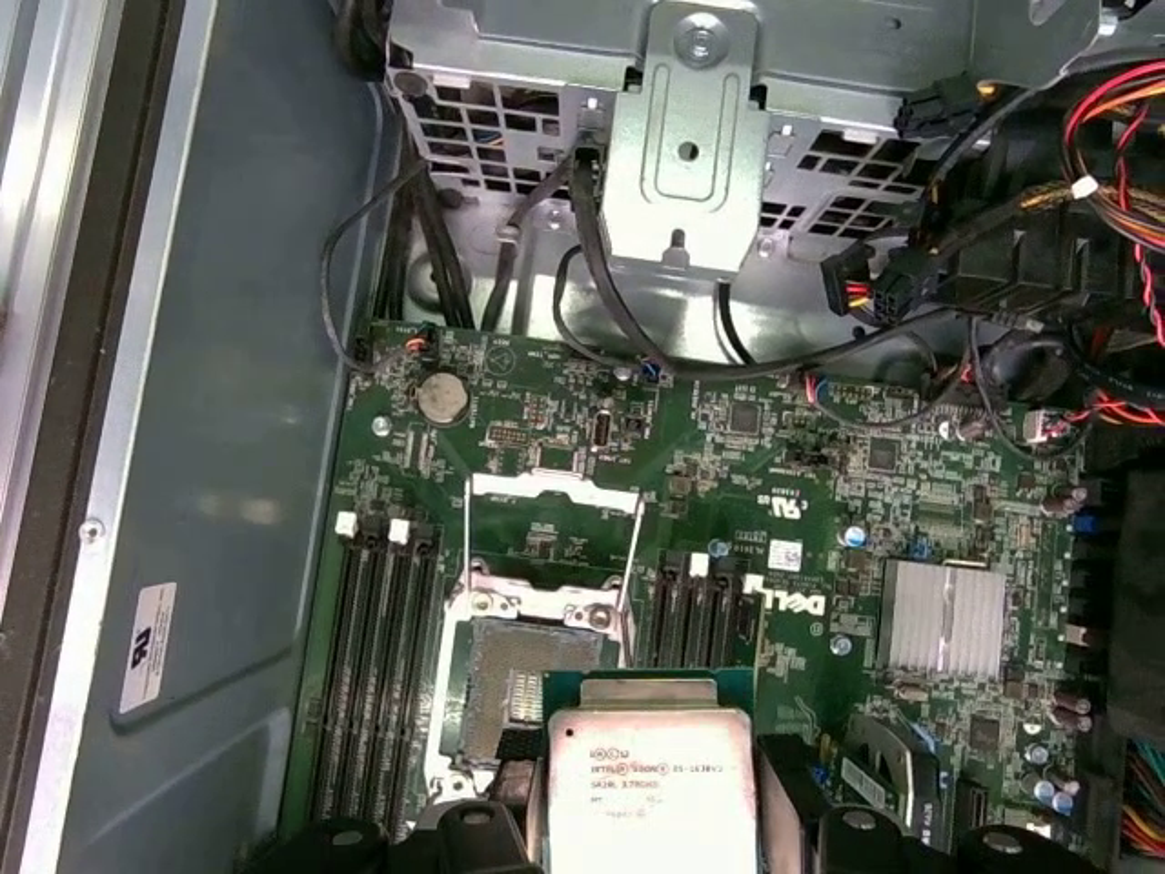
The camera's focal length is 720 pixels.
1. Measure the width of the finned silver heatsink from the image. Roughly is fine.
That'd be about 46 millimetres.
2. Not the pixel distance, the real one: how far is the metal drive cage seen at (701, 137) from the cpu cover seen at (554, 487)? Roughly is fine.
Roughly 141 millimetres in a straight line.
